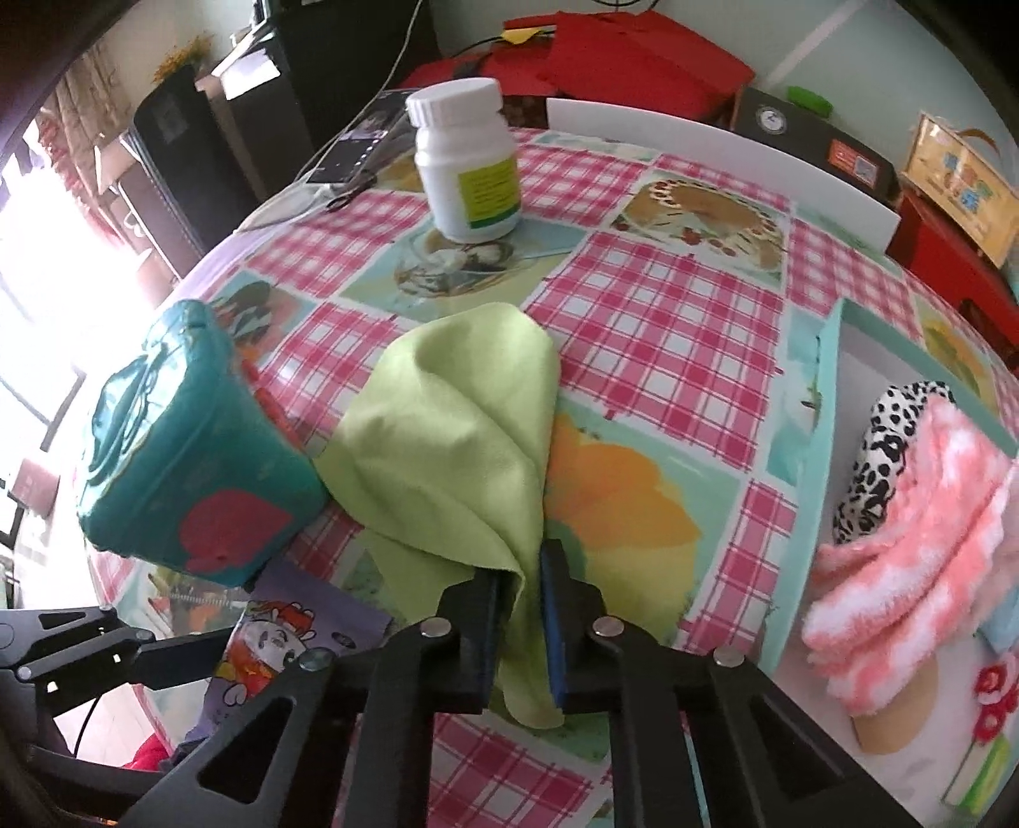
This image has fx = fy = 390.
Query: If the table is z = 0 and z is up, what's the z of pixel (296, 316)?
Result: ~0 centimeters
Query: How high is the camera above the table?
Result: ~13 centimeters
